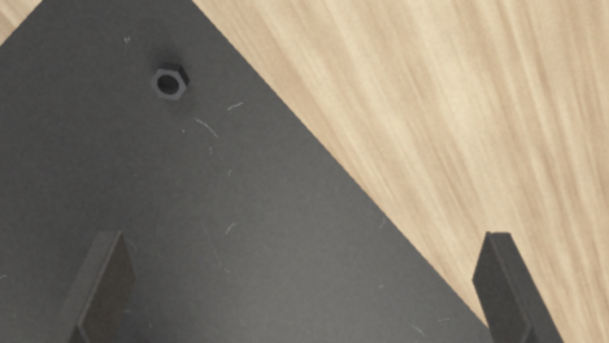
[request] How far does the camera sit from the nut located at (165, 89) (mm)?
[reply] 201 millimetres
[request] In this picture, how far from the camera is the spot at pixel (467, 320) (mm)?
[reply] 295 millimetres
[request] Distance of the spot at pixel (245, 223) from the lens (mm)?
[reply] 250 millimetres
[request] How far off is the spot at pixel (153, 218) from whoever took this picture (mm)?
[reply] 249 millimetres
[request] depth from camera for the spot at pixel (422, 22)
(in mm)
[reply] 187 millimetres
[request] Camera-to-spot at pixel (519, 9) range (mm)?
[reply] 184 millimetres
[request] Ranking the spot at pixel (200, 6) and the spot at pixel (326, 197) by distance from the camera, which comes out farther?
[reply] the spot at pixel (326, 197)
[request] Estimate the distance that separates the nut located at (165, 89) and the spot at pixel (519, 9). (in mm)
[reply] 139 millimetres
